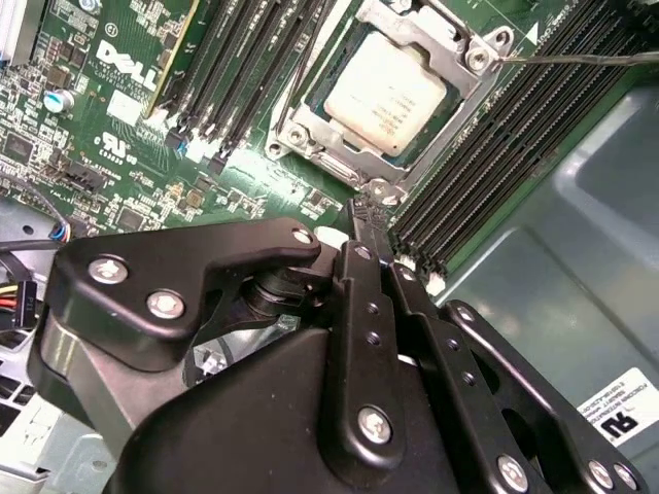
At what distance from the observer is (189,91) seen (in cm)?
17.5

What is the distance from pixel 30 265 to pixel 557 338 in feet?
0.917

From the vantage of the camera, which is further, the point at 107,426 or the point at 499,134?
the point at 499,134

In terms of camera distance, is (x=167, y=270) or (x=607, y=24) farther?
(x=607, y=24)

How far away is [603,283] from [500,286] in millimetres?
50

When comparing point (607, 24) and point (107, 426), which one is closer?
point (107, 426)

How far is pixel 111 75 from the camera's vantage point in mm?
176

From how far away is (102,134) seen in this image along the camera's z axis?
0.189 metres

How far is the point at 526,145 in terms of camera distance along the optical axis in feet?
0.622

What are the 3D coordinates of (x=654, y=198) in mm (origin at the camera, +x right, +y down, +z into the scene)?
(122, -17, 151)

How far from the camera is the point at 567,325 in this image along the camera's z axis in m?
0.154

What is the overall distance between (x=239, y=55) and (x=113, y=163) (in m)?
0.082

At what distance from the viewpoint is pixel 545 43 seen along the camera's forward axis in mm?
172

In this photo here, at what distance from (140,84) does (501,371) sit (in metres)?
0.180

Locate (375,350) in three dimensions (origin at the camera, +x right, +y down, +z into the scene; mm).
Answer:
(9, 21, 81)

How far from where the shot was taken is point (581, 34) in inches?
6.65

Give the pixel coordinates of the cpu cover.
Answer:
[454,42]

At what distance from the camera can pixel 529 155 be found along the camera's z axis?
7.67 inches

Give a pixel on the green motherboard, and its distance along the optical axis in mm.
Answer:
(124, 134), 189 mm
